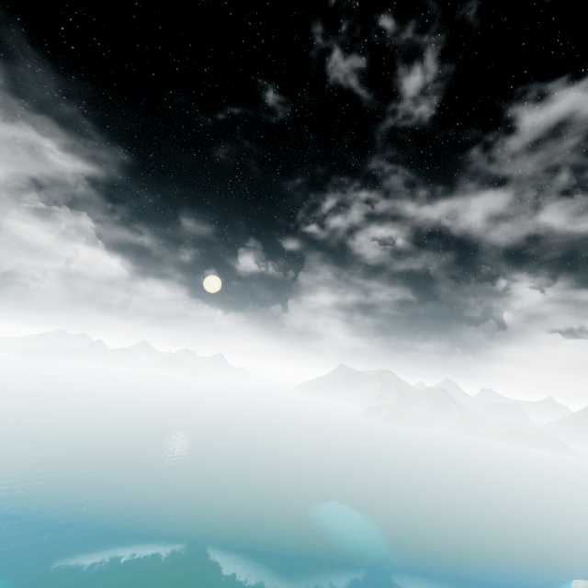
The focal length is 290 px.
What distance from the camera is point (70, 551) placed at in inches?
2512

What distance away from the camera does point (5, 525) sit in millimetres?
68938

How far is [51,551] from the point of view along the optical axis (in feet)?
206

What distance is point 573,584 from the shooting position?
63031mm

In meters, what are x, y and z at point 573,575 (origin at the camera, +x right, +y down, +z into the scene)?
(74.16, 74.65, 77.94)

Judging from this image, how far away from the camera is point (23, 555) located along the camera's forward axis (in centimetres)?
6000

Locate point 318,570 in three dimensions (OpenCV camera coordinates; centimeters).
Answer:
(569, 6450, 6869)

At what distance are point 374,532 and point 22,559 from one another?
261 ft

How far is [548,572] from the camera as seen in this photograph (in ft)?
261

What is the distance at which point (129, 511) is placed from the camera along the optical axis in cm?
7988

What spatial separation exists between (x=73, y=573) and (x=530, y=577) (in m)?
104

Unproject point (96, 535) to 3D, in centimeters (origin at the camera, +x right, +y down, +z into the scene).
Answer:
(-4738, 5799, 7069)

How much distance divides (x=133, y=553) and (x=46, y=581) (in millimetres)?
15950

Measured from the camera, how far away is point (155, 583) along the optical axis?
196 feet

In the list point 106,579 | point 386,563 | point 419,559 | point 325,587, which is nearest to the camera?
point 106,579

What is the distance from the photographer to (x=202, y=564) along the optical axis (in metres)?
65.8

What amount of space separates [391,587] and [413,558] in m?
16.2

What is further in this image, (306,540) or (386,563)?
(306,540)

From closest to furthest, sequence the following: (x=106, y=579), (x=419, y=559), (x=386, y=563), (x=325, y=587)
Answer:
(x=106, y=579) < (x=325, y=587) < (x=386, y=563) < (x=419, y=559)

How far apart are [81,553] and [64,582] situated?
1001 cm

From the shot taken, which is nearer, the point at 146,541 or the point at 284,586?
the point at 284,586

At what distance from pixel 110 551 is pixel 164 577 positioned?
1432cm
